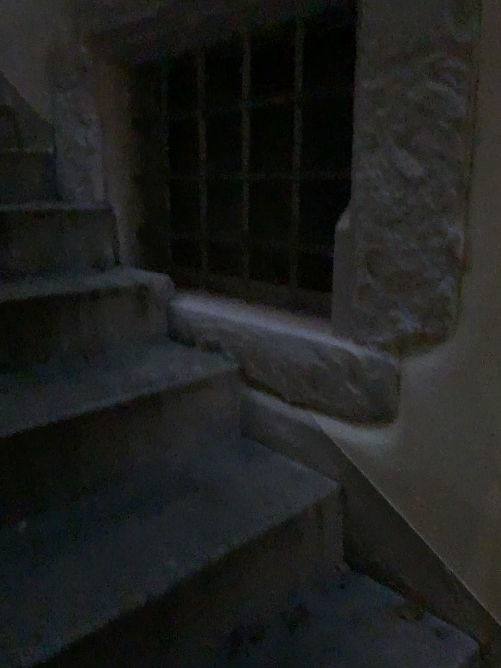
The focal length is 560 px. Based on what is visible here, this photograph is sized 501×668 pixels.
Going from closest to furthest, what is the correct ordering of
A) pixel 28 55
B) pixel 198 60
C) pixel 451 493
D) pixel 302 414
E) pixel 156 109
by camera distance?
pixel 451 493
pixel 302 414
pixel 198 60
pixel 156 109
pixel 28 55

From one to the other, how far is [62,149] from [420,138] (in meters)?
1.35

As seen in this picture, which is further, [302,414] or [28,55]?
[28,55]

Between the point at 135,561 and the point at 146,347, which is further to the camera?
the point at 146,347

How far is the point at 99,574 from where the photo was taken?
878mm

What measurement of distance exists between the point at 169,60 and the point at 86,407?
3.45ft

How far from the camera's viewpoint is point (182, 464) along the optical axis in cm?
122

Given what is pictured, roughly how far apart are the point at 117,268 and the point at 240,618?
0.93 meters

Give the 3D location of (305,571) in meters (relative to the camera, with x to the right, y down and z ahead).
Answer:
(0.11, 0.48, 1.11)

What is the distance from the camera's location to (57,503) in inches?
41.6

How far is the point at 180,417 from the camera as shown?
126 cm

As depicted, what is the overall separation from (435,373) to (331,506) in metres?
0.39

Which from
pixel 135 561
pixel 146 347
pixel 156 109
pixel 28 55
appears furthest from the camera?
pixel 28 55

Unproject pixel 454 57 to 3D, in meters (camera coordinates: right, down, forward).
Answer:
(0.31, -0.41, 0.87)

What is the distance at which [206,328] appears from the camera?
1437 mm

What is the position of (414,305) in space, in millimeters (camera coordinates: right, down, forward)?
(291, -38, 989)

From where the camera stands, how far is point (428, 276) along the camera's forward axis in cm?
96

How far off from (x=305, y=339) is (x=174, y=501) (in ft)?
1.37

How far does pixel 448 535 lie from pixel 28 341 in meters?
0.99

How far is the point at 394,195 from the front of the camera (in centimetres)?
99

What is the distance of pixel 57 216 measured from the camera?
1.65m

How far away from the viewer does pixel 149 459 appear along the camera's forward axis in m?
1.22
